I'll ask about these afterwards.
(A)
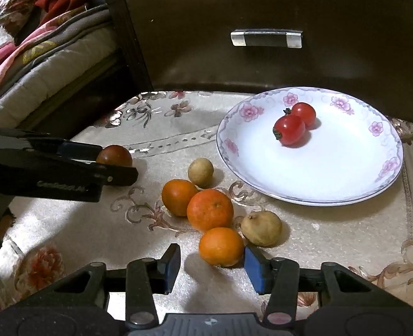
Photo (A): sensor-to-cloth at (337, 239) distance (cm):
15.2
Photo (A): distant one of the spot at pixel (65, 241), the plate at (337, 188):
spot at pixel (65, 241)
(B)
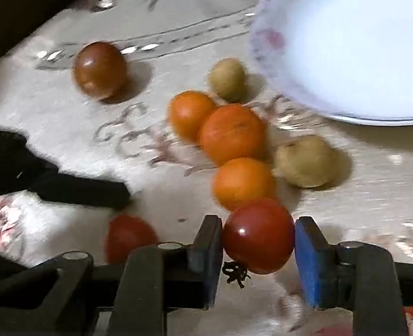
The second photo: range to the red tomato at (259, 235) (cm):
13.4
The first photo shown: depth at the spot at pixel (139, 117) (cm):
35.7
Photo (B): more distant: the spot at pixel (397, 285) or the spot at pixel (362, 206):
spot at pixel (362, 206)
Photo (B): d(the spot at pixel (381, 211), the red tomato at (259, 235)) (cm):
8.5
